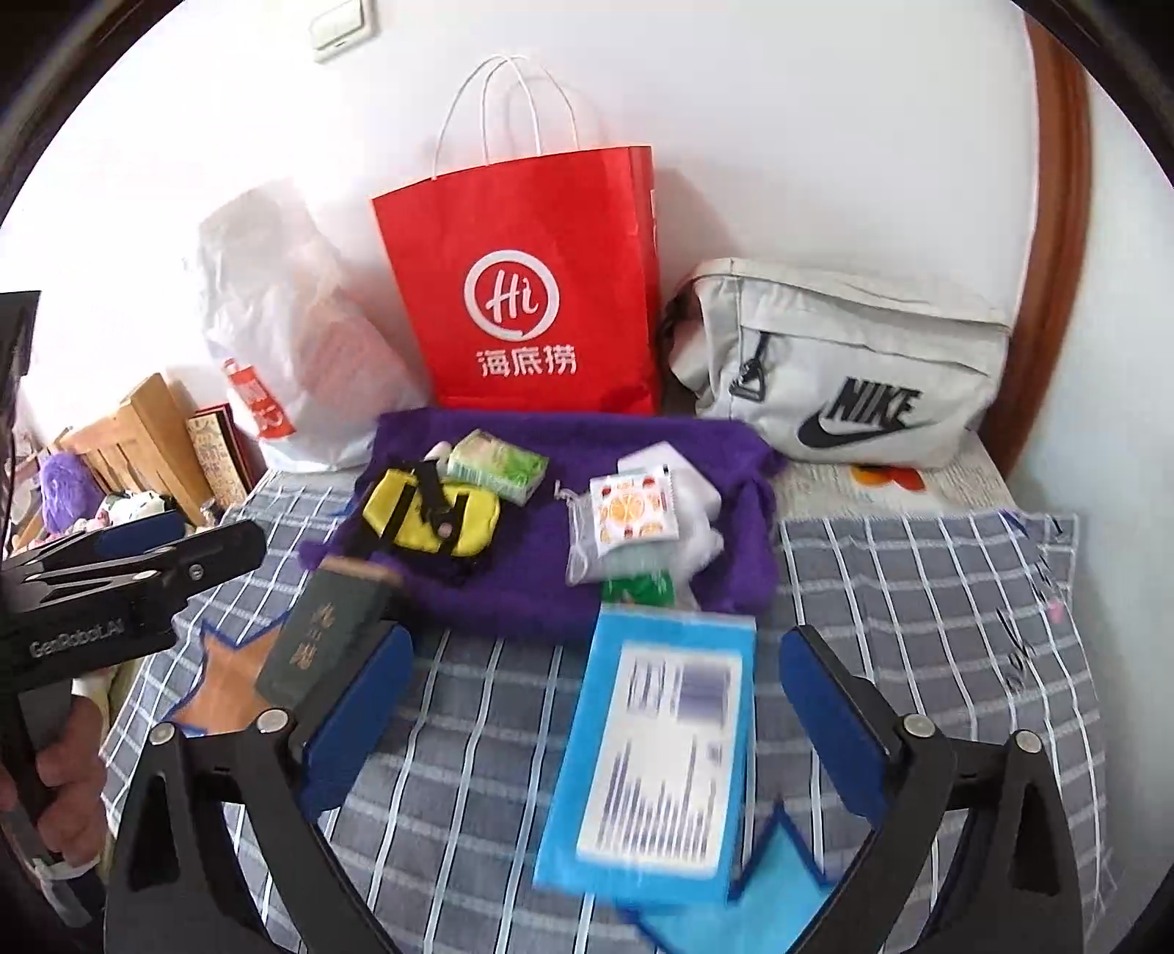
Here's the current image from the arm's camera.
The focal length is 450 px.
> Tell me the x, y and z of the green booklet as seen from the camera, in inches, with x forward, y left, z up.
(9.5, 6.8, -3.5)
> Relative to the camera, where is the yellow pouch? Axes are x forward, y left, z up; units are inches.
(13.5, 5.0, -0.5)
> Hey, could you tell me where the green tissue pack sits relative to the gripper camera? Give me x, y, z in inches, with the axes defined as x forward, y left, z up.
(14.5, 3.1, 1.1)
